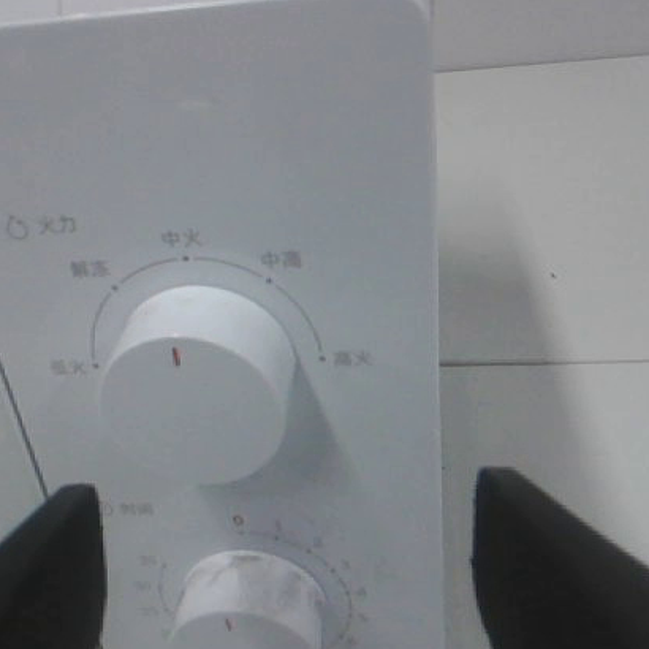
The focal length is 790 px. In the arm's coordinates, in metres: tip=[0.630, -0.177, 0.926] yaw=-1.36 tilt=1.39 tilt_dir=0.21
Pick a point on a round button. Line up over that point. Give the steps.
Round button: pixel (203, 361)
Where the gripper would land: below the image
Offset right in the image ≈ -0.012 m
Offset up in the image ≈ 0.029 m
Image right, in the arm's axes = (cos(yaw), sin(yaw)) = (cos(-1.36), sin(-1.36)) = (0.209, -0.978)
Image up, in the arm's axes = (-sin(yaw), cos(yaw)) = (0.978, 0.209)
Move = offset right × image right + offset up × image up = -0.012 × (0.209, -0.978) + 0.029 × (0.978, 0.209) = (0.026, 0.018) m
New position = tip + move = (0.630, -0.177) + (0.026, 0.018) = (0.656, -0.159) m
Length of the move = √(0.026² + 0.018²) = 0.032 m
Lined up already (within 0.02 m)? 0.032 ≥ 0.02, so no
